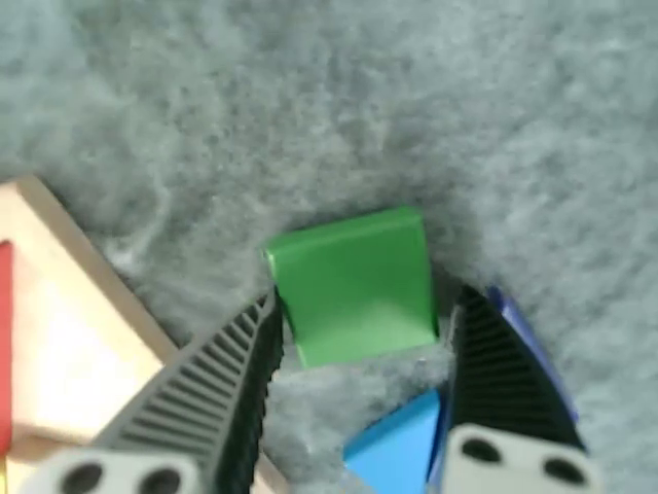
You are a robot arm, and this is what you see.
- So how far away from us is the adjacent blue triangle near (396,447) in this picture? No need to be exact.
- ~13 cm
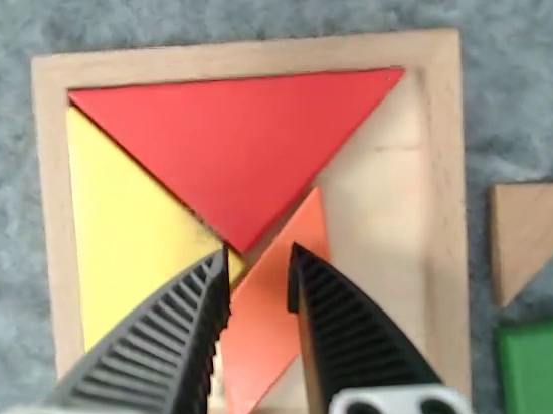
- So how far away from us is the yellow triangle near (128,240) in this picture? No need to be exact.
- ~13 cm
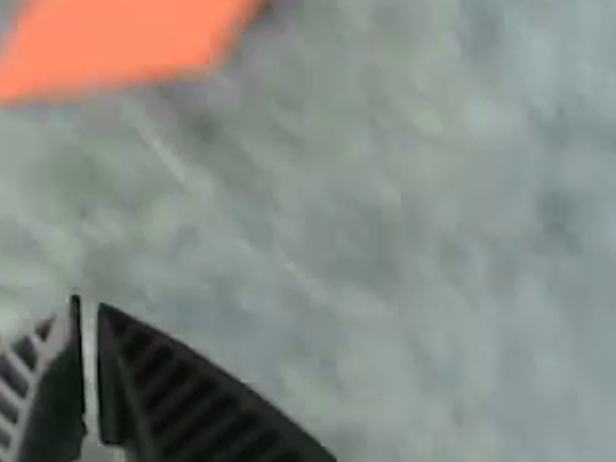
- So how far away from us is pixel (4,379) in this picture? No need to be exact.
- ~11 cm
